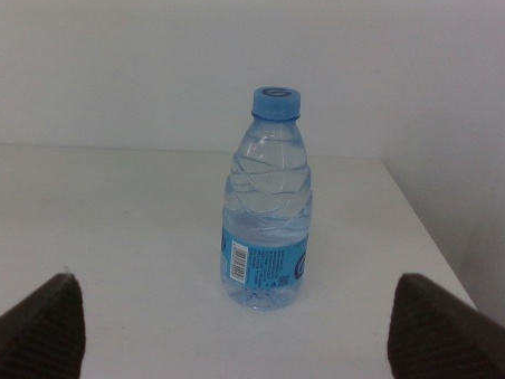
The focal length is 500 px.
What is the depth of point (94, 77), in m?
0.602
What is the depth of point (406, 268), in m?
0.438
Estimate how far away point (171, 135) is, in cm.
63.6
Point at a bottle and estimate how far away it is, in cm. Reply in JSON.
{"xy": [269, 196], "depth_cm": 34.8}
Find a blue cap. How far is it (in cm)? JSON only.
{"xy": [276, 100], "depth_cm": 32.6}
